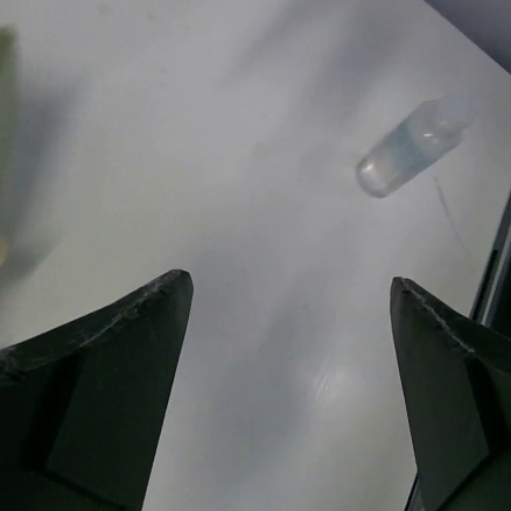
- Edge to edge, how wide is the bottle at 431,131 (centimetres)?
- 3.9 cm
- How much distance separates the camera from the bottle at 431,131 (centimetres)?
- 32.7 cm
